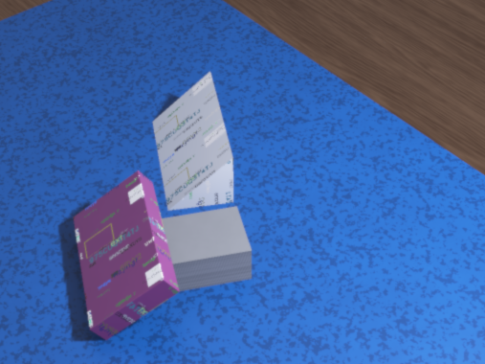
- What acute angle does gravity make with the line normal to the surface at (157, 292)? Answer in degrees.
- 90 degrees
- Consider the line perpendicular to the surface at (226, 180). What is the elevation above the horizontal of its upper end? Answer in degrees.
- 0 degrees
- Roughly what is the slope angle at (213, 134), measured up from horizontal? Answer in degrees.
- 42 degrees
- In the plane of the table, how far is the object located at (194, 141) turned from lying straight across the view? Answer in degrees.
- 80 degrees
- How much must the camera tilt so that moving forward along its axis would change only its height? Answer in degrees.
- 47 degrees
